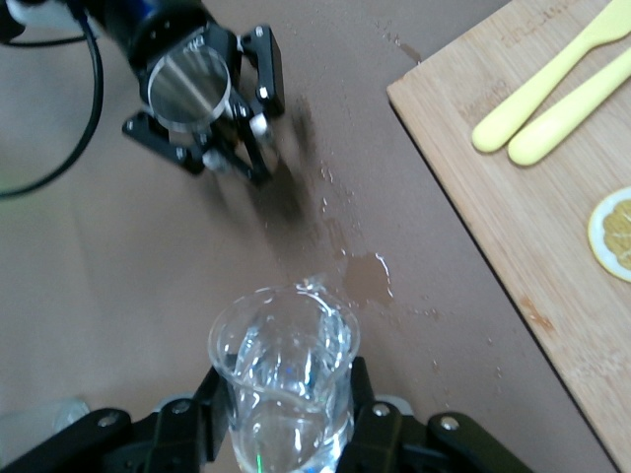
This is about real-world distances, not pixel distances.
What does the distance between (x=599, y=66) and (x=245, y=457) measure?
29.9 centimetres

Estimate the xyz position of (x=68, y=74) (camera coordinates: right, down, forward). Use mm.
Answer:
(-323, -212, 490)

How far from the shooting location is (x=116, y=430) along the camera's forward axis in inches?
4.12

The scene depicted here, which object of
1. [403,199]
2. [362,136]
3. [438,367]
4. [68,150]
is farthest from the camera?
[68,150]

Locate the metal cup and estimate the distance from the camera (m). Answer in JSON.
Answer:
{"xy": [187, 82], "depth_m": 0.226}

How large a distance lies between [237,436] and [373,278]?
7.05 inches

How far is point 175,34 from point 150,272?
239 mm

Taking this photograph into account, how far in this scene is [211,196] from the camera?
0.37 meters

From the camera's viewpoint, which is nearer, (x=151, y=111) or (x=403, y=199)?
(x=151, y=111)

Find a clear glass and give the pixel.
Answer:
[284,379]

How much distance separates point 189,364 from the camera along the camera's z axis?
0.35 metres

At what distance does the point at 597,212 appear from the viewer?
0.756 feet

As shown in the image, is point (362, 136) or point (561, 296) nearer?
point (561, 296)

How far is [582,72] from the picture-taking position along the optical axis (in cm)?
24.5

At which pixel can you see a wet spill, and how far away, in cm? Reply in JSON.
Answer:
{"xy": [368, 280], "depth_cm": 30.1}

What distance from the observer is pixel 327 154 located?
33.0cm

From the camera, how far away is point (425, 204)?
29.2cm

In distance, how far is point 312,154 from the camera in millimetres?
336

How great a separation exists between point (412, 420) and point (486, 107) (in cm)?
22.8

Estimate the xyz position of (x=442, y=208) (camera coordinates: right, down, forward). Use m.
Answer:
(0.093, -0.022, 0.286)
